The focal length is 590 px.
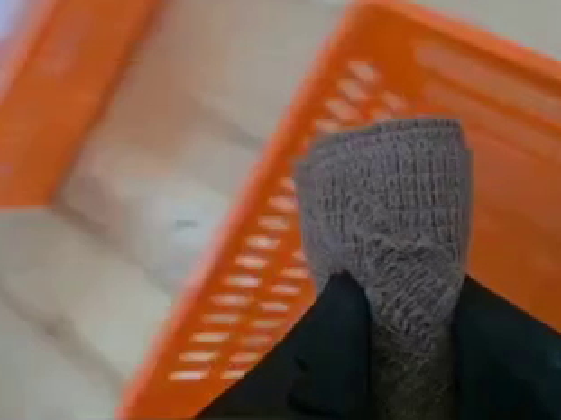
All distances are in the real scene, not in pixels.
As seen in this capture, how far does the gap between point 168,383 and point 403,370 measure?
0.379 ft

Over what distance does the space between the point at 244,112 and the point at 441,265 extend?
175 mm

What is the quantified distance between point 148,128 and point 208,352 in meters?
0.123

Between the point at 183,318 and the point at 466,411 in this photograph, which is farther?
the point at 183,318

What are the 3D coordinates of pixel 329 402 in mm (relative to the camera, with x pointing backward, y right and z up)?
(-61, 5, -20)

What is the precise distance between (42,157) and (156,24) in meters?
0.081

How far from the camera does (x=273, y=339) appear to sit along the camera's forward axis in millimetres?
209

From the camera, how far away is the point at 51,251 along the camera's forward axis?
289mm

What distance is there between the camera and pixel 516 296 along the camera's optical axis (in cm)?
19.2

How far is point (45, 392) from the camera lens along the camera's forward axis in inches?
10.92

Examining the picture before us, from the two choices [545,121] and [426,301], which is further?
[545,121]

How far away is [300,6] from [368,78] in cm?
8.0

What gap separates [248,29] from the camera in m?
0.260

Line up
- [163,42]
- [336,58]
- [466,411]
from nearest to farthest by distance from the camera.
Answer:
[466,411]
[336,58]
[163,42]

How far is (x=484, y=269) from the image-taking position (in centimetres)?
19.8

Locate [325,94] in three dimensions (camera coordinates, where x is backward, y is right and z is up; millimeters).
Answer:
(-177, 14, 35)

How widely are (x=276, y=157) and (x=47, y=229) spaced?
162mm

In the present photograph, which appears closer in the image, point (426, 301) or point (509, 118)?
point (426, 301)

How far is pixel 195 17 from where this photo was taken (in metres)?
0.273

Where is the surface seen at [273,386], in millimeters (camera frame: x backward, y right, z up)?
(-65, -1, -19)

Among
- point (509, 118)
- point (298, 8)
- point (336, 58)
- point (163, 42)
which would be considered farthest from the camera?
point (163, 42)

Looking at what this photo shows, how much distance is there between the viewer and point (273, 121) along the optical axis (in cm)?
24.7

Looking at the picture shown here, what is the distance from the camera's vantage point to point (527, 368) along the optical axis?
0.065 meters
